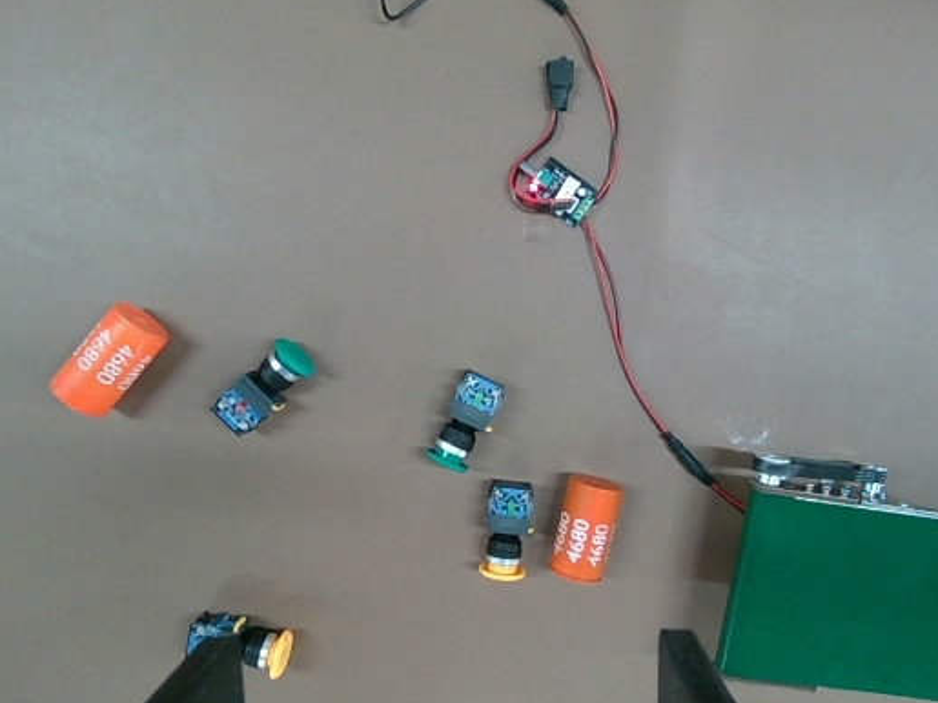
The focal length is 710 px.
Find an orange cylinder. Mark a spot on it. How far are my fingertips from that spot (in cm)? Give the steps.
Where the fingertips would meet: pixel (455, 648), depth ≈ 16.4 cm
Orange cylinder: pixel (126, 337), depth ≈ 52.3 cm
Forward = object depth - fingertip depth = 52.3 - 16.4 = 35.9 cm
Right of the fingertips ≈ -26.8 cm
Down from the fingertips ≈ -9.5 cm
Straight-line distance = √(forward² + right² + down²) = √(35.9² + (-26.8)² + (-9.5)²) = 45.8 cm
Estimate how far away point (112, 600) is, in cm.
59.2
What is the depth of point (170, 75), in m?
0.543
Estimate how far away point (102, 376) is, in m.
0.527
